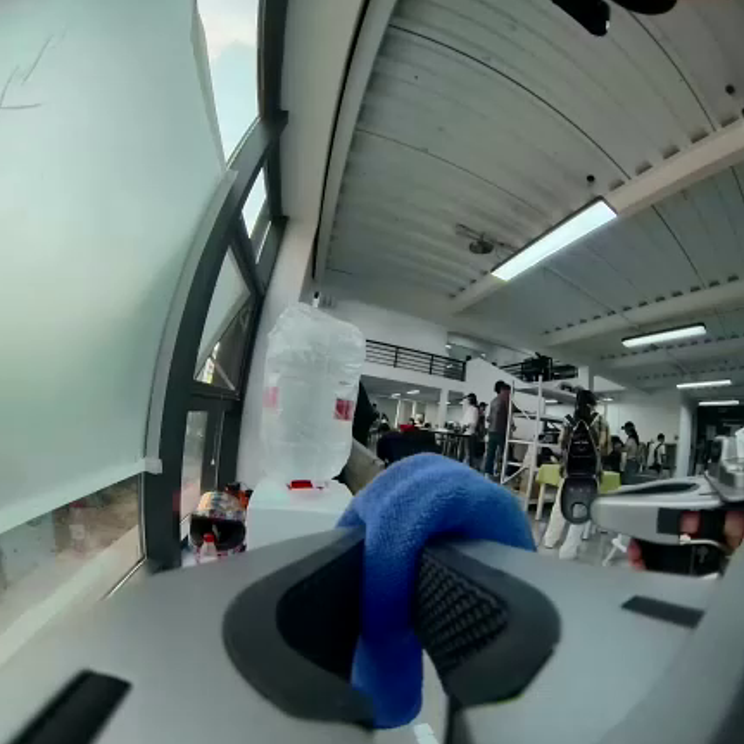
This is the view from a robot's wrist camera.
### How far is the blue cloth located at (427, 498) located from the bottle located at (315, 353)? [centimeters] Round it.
I get 55 centimeters.

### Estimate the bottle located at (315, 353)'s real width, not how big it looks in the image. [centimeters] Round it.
My estimate is 23 centimeters.

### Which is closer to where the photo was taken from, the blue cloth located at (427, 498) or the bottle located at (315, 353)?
The blue cloth is closer to the camera.

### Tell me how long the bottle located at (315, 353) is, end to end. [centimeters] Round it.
It measures roughly 40 centimeters.

